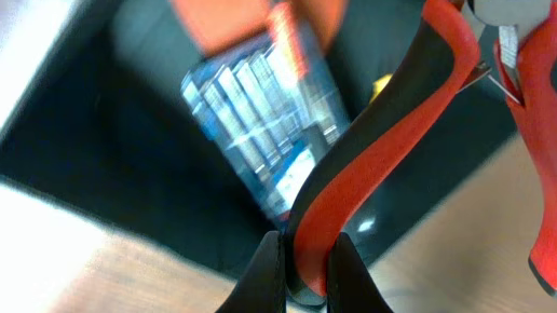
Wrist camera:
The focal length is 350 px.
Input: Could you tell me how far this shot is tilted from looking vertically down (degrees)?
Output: 33 degrees
